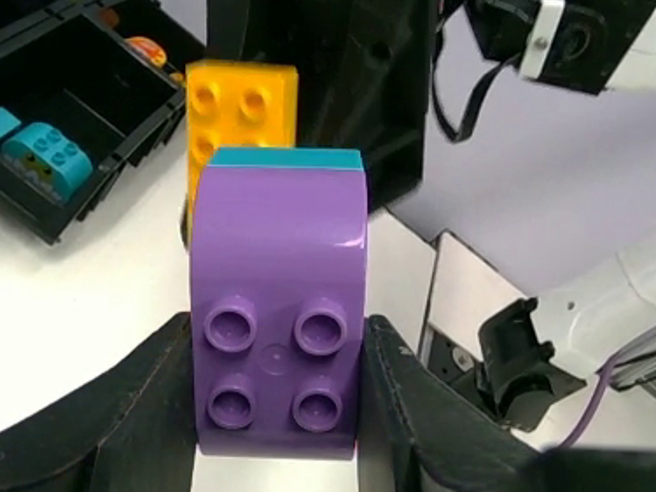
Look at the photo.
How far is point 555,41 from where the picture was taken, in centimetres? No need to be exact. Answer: I'd say 32 centimetres.
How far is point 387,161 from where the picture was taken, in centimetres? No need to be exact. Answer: Maybe 27 centimetres.
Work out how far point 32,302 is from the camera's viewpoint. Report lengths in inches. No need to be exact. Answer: I'd say 18 inches.
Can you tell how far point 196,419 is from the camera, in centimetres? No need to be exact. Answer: It's 13 centimetres away.
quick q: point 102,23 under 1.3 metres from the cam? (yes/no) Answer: Yes.
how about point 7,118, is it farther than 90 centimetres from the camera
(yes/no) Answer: No.
